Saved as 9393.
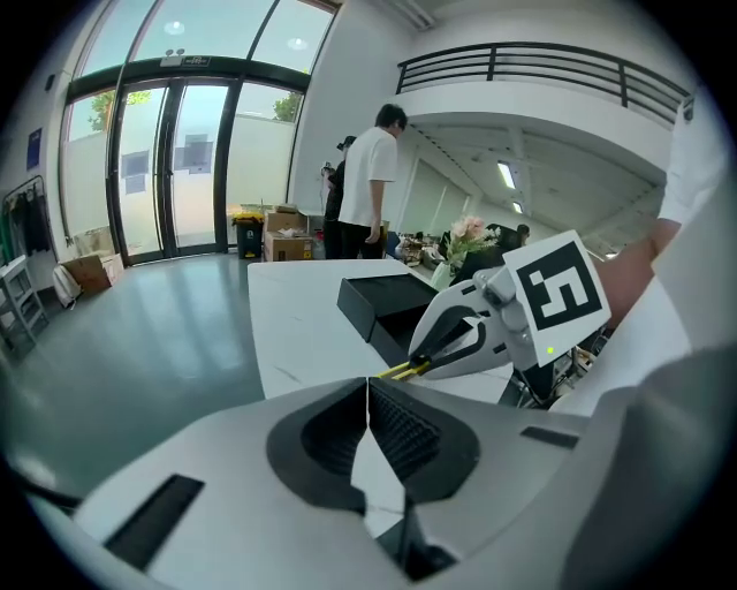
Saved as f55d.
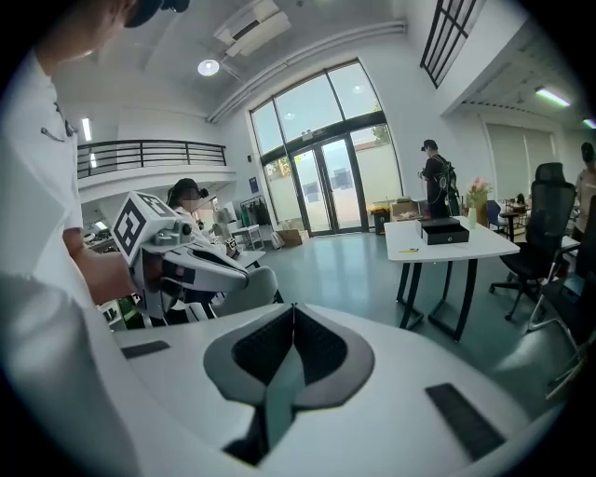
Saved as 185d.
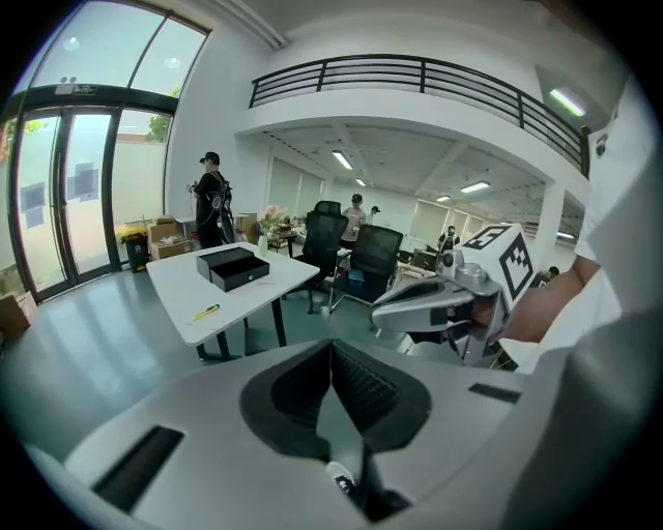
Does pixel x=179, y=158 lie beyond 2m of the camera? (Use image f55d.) Yes
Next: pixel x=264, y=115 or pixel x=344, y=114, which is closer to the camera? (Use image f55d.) Pixel x=344, y=114
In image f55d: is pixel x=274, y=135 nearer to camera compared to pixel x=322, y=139 No
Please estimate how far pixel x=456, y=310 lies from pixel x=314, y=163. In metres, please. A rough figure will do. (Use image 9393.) 2.8m
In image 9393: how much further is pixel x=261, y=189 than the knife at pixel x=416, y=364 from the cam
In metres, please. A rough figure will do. 1.9m
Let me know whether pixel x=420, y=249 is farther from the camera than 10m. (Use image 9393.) No
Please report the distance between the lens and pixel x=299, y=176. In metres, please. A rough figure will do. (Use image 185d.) 4.7m
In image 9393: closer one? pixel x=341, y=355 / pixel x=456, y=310 Pixel x=456, y=310
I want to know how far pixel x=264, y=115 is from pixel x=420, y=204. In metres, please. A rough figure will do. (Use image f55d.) 4.8m
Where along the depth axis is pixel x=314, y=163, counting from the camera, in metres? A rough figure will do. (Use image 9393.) 2.1m
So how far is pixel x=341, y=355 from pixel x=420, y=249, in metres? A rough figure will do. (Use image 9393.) 4.9m
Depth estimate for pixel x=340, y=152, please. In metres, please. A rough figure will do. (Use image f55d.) 3.1m
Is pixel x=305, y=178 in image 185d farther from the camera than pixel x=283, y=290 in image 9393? Yes
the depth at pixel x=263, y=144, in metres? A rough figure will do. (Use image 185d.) 3.0m
